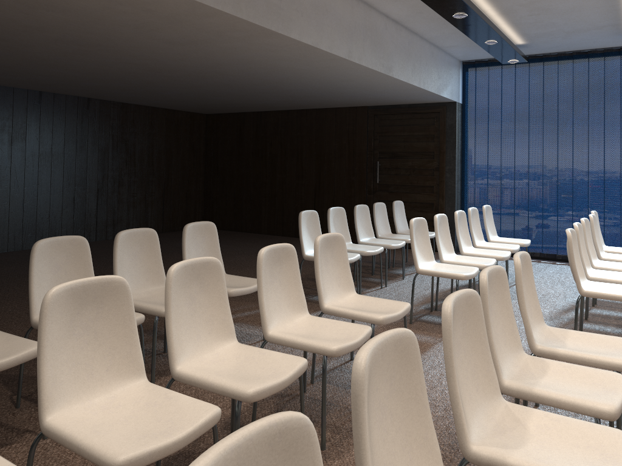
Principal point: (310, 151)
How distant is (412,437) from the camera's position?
145 centimetres

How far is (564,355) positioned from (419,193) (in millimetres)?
6395

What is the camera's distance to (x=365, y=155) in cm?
943

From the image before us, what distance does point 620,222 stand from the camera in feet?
24.7

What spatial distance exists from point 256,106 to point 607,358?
7973 millimetres

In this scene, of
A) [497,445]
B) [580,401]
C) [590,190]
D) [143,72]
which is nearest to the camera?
[497,445]

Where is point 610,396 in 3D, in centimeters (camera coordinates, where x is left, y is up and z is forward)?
(-117, -96, 208)

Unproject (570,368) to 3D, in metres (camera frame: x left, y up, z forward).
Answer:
(-1.15, -0.96, 2.36)

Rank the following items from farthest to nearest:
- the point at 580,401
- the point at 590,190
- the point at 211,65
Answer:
the point at 590,190, the point at 211,65, the point at 580,401

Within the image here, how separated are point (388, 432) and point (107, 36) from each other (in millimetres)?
4247

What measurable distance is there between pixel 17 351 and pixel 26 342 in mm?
96

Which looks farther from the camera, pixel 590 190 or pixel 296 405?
pixel 590 190

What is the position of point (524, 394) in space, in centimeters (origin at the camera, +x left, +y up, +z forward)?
(-85, -97, 212)

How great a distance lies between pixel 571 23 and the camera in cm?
646

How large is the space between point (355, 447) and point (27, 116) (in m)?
8.37

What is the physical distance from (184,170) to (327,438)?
28.9 feet

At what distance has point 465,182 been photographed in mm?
8712

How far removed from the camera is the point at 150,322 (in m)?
4.51

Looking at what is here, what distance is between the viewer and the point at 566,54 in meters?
7.99

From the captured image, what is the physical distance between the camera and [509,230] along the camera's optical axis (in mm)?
8335

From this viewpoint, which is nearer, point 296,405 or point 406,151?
point 296,405

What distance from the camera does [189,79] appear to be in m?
6.96
